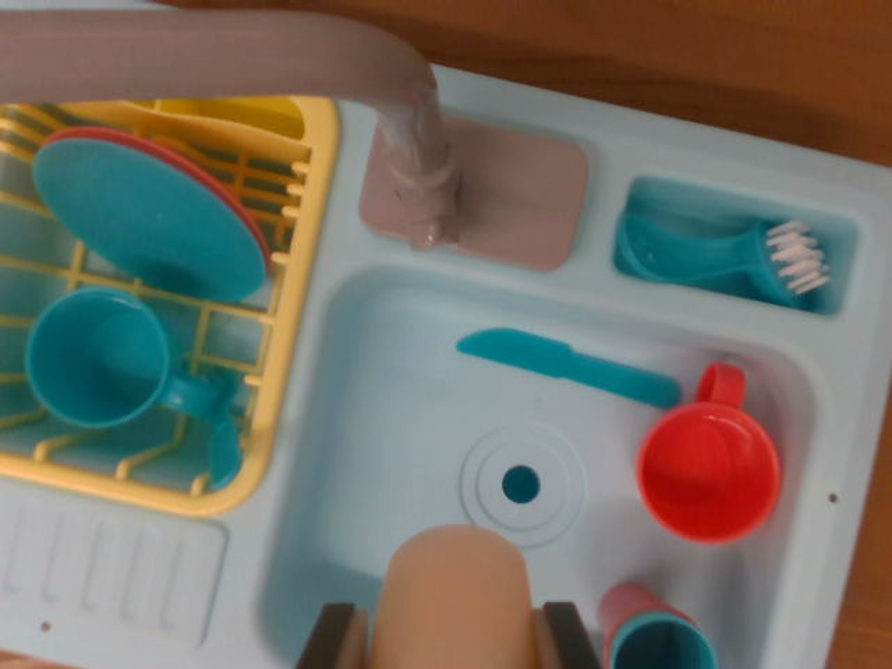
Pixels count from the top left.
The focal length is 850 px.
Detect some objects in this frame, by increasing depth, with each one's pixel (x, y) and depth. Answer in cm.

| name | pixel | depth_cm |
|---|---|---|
| red plate | [135, 142] | 31.5 |
| teal brush | [783, 262] | 35.3 |
| teal plate | [135, 202] | 35.6 |
| yellow dish rack | [278, 155] | 36.4 |
| red cup | [639, 629] | 39.4 |
| teal cup | [95, 357] | 39.5 |
| red cup | [707, 471] | 39.6 |
| teal toy knife | [542, 356] | 40.2 |
| toy sink | [386, 434] | 40.5 |

